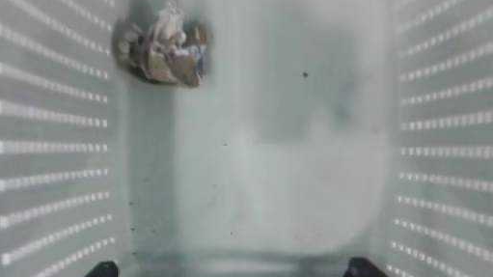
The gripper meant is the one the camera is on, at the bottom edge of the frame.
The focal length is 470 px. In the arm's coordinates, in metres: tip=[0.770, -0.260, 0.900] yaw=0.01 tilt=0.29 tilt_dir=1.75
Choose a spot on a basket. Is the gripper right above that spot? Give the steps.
Basket: pixel (57, 153)
Going straight down, the gripper lands at: (234, 197)
Error right in the image ≈ -0.066 m
Error up in the image ≈ 0.025 m
Image right, in the arm's axes = (cos(yaw), sin(yaw)) = (cos(0.01), sin(0.01)) = (1.000, 0.010)
Image up, in the arm's axes = (-sin(yaw), cos(yaw)) = (-0.010, 1.000)
Move = error right * image right + error up * image up = -0.066 * (1.000, 0.010) + 0.025 * (-0.010, 1.000) = (-0.066, 0.024) m
Goal = tip + move = (0.770, -0.260) + (-0.066, 0.024) = (0.704, -0.236) m
Distance to move = sqrt((-0.066)^2 + 0.024^2) = 0.070 m
Lined up (within 0.02 m)? 0.070 >= 0.02, so no
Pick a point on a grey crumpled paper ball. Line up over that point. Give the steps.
Grey crumpled paper ball: pixel (161, 49)
Going straight down, the gripper lands at: (234, 197)
Error right in the image ≈ -0.030 m
Error up in the image ≈ 0.066 m
Image right, in the arm's axes = (cos(yaw), sin(yaw)) = (cos(0.01), sin(0.01)) = (1.000, 0.010)
Image up, in the arm's axes = (-sin(yaw), cos(yaw)) = (-0.010, 1.000)
Move = error right * image right + error up * image up = -0.030 * (1.000, 0.010) + 0.066 * (-0.010, 1.000) = (-0.031, 0.066) m
Goal = tip + move = (0.770, -0.260) + (-0.031, 0.066) = (0.739, -0.194) m
Distance to move = sqrt((-0.031)^2 + 0.066^2) = 0.073 m
Lined up before moving (within 0.02 m)? 0.073 >= 0.02, so no
